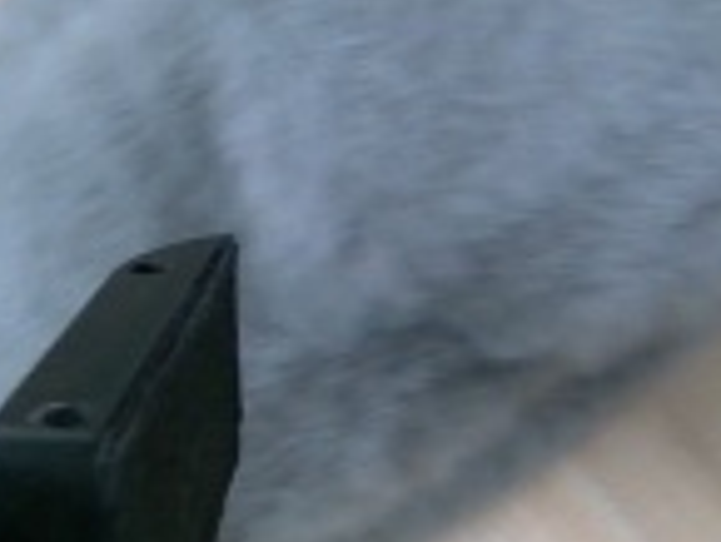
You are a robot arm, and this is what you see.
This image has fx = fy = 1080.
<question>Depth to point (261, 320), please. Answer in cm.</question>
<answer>15.4 cm</answer>
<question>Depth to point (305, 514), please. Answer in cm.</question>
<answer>15.6 cm</answer>
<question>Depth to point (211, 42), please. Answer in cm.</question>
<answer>15.9 cm</answer>
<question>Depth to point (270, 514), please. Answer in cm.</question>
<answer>15.5 cm</answer>
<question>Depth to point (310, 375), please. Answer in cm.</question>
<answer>15.3 cm</answer>
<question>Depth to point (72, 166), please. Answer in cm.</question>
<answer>16.2 cm</answer>
